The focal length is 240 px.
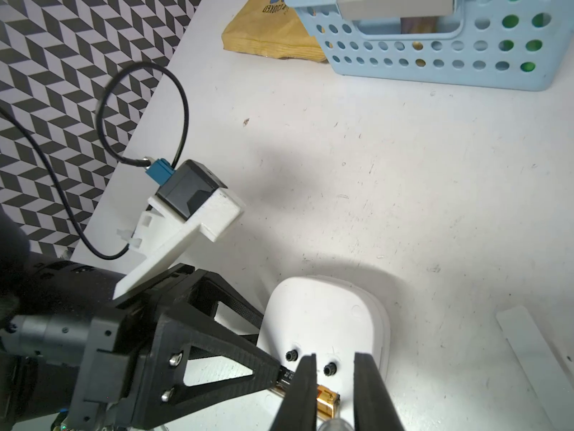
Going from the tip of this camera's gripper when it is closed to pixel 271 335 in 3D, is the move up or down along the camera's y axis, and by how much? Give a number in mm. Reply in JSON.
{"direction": "down", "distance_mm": 26}

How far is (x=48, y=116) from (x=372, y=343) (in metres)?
0.608

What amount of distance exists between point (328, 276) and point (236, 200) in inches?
3.52

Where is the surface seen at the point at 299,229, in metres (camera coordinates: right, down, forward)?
(0.013, 0.012, 0.224)

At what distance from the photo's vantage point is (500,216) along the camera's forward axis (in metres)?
0.145

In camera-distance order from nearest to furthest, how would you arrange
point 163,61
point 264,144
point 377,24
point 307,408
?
point 307,408
point 377,24
point 264,144
point 163,61

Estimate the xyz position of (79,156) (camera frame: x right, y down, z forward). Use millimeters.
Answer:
(-395, -105, 506)

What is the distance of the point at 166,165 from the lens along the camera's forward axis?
0.191 metres

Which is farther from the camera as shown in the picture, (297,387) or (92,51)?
(92,51)

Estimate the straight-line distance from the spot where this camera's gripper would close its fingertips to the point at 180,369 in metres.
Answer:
0.095

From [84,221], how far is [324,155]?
0.539m

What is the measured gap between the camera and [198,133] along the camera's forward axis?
1.199 feet

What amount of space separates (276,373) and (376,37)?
0.239m

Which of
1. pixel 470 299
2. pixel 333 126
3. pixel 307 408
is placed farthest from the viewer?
pixel 333 126

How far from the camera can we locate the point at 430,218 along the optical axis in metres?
0.167

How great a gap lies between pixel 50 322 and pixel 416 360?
220mm

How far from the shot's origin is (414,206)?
0.576 ft

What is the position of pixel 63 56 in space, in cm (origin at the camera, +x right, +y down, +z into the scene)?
(-37.7, -25.1, 45.4)

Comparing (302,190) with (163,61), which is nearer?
(302,190)

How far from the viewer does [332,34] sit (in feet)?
0.684

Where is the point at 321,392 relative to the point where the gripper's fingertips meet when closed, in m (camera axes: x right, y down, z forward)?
(0.007, 0.047, 0.049)

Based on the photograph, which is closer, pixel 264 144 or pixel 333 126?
pixel 333 126

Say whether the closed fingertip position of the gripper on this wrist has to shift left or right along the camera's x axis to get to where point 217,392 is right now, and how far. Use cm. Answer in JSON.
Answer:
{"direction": "left", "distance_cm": 5.5}

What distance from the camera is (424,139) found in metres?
0.186

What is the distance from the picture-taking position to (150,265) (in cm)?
15.8

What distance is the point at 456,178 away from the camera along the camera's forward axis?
0.542 ft

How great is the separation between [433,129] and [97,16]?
0.595 m
